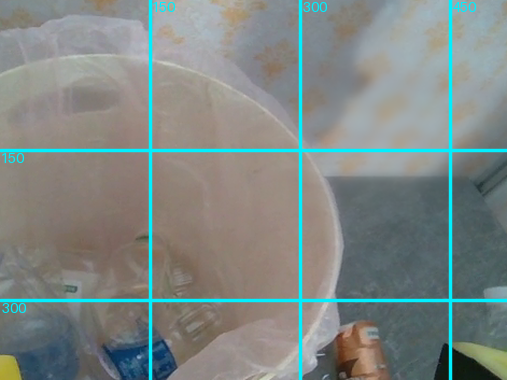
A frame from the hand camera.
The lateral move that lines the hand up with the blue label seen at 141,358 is 7 cm to the left.
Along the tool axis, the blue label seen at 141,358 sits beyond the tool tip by 20 cm.
